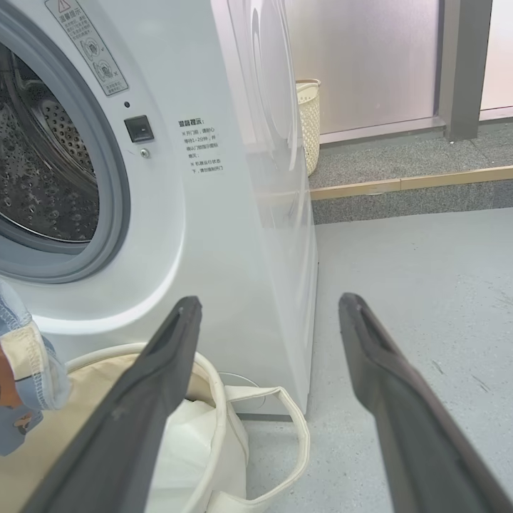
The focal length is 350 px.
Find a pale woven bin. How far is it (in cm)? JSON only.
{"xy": [308, 86], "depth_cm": 92.5}
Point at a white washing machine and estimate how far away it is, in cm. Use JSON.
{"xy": [63, 132], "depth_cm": 74.6}
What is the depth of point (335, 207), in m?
1.066
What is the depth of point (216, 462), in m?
0.334
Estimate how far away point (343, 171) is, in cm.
110.1
